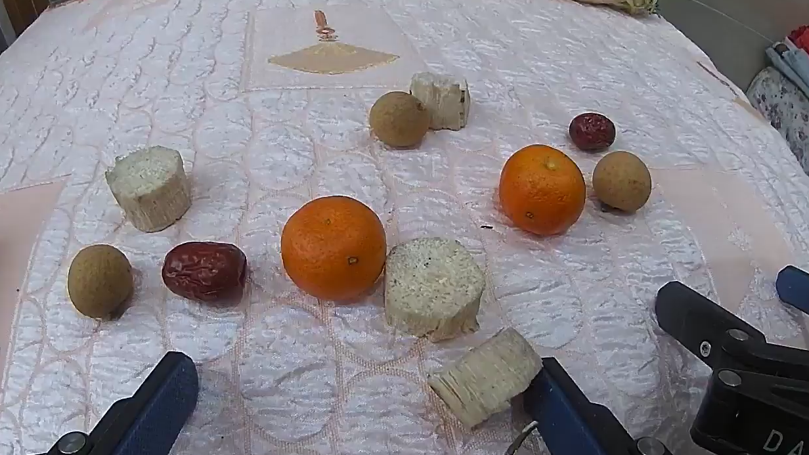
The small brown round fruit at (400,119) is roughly 1.0 in across.
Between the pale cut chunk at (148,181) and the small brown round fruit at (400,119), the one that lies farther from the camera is the small brown round fruit.
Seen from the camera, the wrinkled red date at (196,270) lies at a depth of 4.6 in.
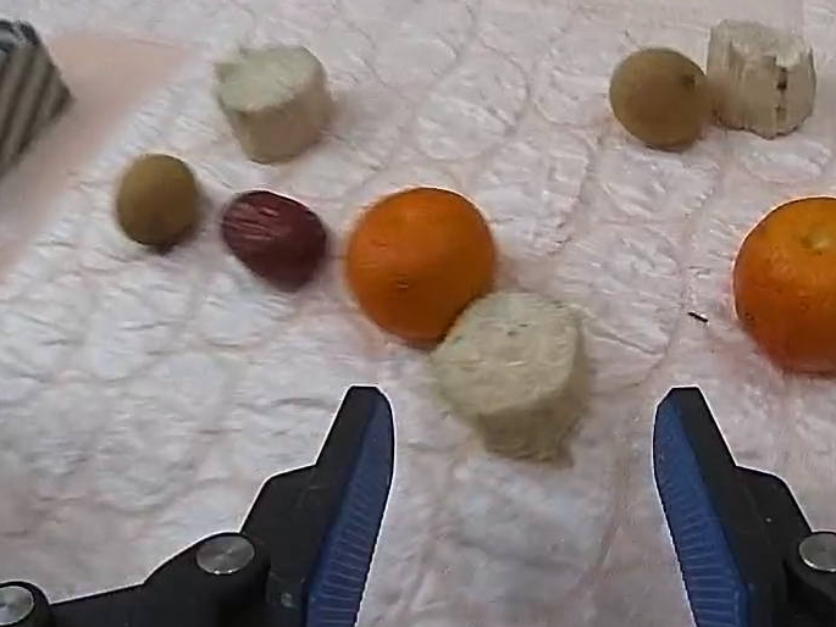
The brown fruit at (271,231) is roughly 0.8 in across.
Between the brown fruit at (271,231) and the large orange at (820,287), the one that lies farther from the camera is the brown fruit.
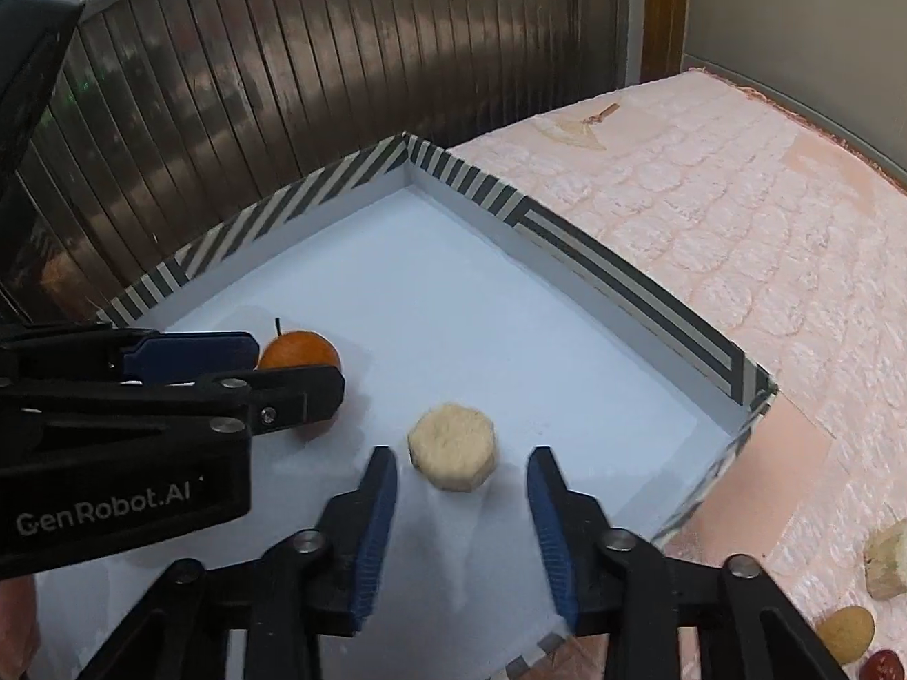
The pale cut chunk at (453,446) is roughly 1.1 in across.
